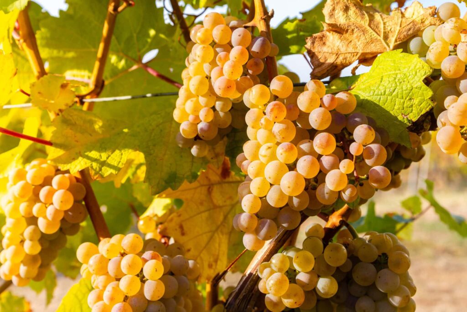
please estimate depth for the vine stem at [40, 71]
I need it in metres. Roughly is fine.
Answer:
around 0.53m
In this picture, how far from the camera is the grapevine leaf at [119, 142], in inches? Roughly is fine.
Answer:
around 19in
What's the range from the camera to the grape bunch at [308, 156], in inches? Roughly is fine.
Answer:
around 15in
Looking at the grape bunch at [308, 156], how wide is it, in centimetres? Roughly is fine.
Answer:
around 10cm
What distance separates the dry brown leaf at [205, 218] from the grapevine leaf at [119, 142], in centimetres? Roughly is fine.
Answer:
around 9cm
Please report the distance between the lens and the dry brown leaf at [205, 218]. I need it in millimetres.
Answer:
around 526mm
